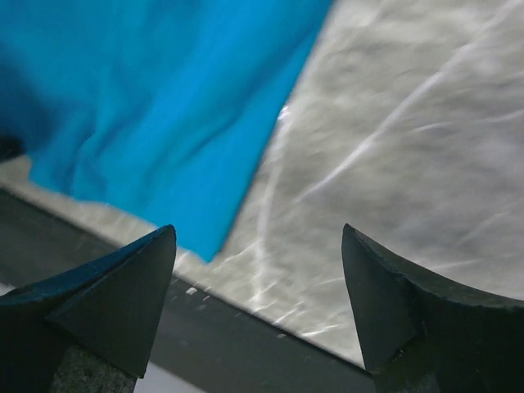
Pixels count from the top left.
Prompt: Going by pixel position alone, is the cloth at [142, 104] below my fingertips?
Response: No.

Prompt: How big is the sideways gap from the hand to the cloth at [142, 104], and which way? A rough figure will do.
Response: The lateral offset of the cloth at [142, 104] from the gripper fingertips is 7 cm left.

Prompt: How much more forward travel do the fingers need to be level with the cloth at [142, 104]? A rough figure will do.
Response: Only counting the approach direction, the cloth at [142, 104] is forward of the fingertip plane by 8 cm.

